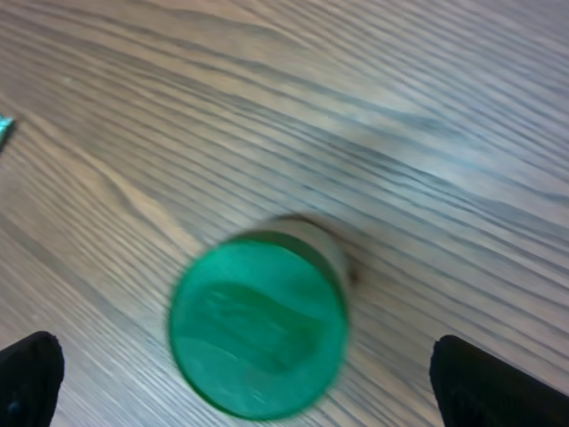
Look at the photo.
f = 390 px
The estimated depth of the surface at <89, 148> from the camera is 235 mm.
Between the surface at <313, 343> and the surface at <309, 179>, the more distant from the lens is the surface at <309, 179>.
From the lens, the surface at <518, 101> is about 193 mm away.
